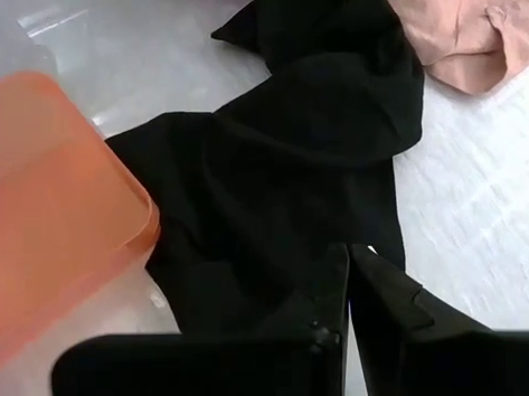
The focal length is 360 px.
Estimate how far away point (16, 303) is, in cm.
24.4
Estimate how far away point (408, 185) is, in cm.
31.5
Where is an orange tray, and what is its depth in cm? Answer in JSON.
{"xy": [55, 211], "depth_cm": 26.2}
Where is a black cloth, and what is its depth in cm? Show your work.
Position in the image: (263, 172)
Edge pixels: (153, 198), (421, 115)
Span in pixels = sqrt((421 - 153)^2 + (198 - 115)^2) = 281 px
True span: about 20.8 cm
Depth = focal length * true span / span in pixels = 360 * 20.8 / 281 = 26.6 cm
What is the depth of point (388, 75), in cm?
26.8
